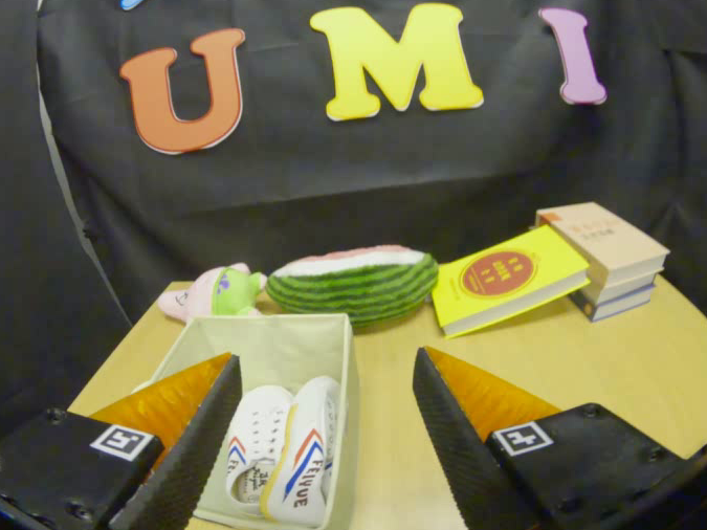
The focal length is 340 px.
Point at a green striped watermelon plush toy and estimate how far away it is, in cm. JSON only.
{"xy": [369, 283], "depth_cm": 49.6}
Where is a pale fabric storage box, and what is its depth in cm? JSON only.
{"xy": [294, 348], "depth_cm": 34.8}
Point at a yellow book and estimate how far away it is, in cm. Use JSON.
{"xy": [517, 274], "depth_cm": 50.2}
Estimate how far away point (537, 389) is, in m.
0.344
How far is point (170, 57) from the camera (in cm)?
66.0
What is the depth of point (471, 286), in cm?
53.8
